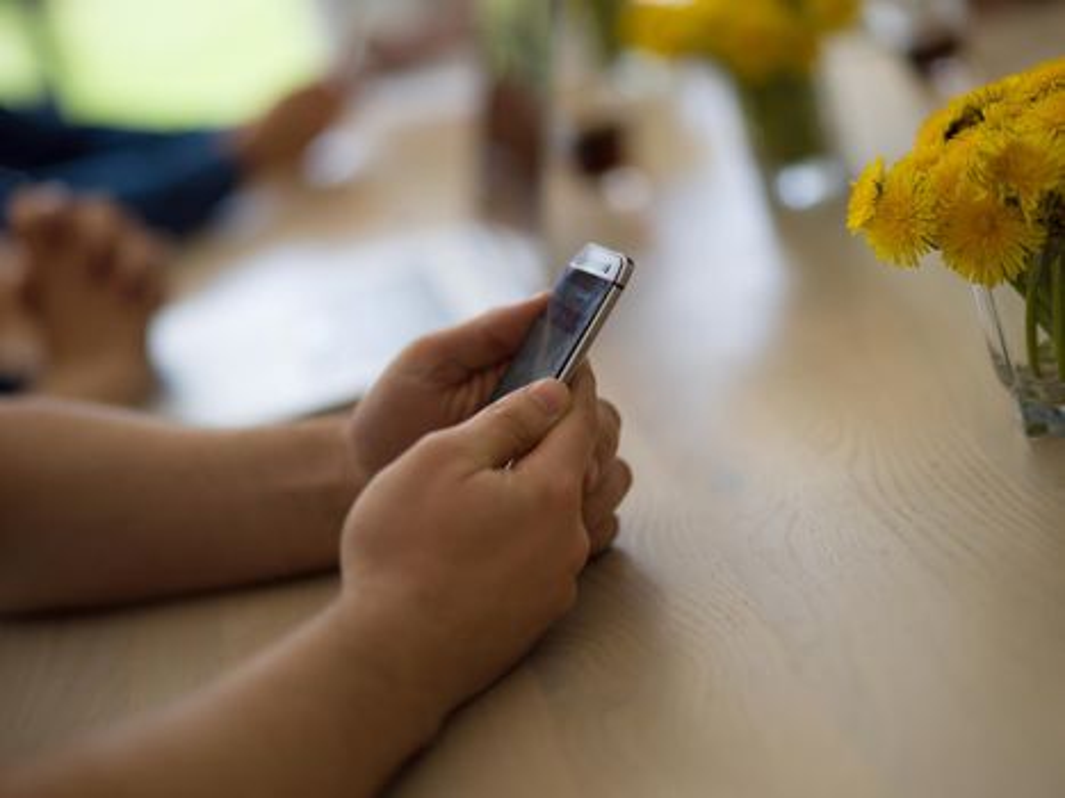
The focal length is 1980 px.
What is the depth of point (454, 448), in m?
0.766
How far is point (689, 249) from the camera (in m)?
1.154
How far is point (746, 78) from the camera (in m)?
1.163
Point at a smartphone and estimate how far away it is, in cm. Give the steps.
Position in the image: (568, 320)
Endpoints: (491, 402), (619, 254)
Apparent size = √((619 − 491)² + (402 − 254)²) = 196 px
Physical size ≈ 7.9 cm
Distance = focal length × physical size / apparent size = 1980 × 7.9 / 196 = 79.8 cm
